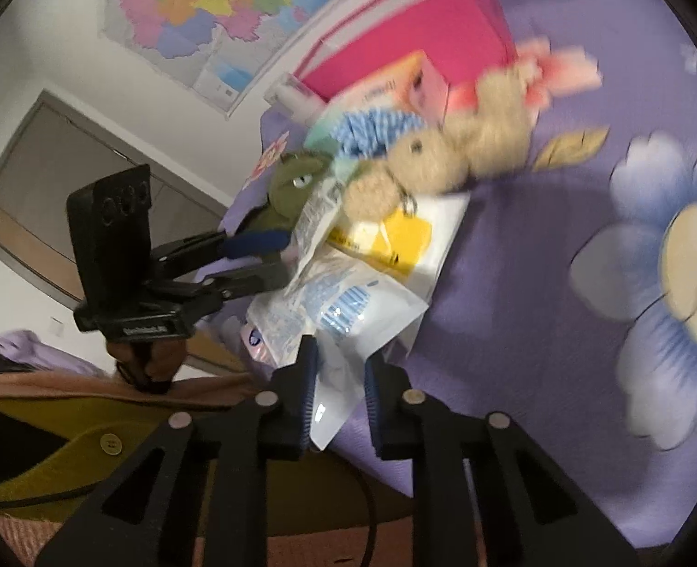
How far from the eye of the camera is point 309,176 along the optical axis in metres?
0.22

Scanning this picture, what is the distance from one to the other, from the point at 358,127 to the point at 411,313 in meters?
0.15

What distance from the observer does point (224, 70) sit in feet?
1.80

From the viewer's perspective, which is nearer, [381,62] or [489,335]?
[489,335]

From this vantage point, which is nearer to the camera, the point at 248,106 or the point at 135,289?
the point at 135,289

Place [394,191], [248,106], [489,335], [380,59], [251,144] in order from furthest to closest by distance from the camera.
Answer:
[251,144] → [248,106] → [380,59] → [394,191] → [489,335]

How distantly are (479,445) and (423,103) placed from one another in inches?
8.96

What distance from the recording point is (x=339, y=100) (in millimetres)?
238

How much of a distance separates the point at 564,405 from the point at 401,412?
0.247 feet

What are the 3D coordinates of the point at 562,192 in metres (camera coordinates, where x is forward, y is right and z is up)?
(0.112, 0.113, 0.047)

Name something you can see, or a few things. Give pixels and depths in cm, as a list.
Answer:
- beige plush (446,153): 12.6 cm

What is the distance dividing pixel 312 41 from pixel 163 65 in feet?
1.79

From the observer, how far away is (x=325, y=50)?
35.2 centimetres

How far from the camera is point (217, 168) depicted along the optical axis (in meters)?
1.17

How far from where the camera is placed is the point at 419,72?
0.19 m

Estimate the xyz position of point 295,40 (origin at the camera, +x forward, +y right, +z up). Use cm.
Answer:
(42.5, -10.6, 50.7)

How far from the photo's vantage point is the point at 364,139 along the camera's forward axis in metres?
0.19

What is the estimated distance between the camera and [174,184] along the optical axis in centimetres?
127.2
